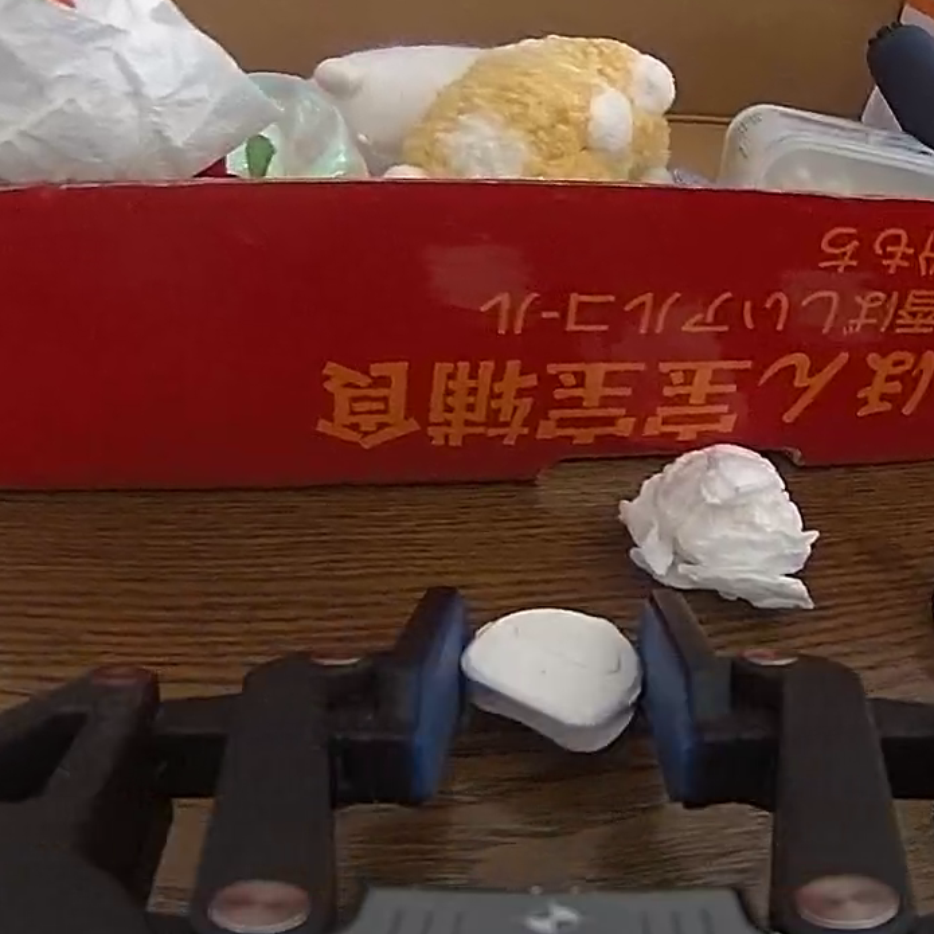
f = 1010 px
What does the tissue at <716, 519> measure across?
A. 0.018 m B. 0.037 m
B
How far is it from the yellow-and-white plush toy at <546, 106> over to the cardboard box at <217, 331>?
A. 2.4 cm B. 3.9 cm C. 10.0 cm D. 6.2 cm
C
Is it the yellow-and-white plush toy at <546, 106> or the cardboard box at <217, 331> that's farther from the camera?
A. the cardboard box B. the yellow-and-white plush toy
B
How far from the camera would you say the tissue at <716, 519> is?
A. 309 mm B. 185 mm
B
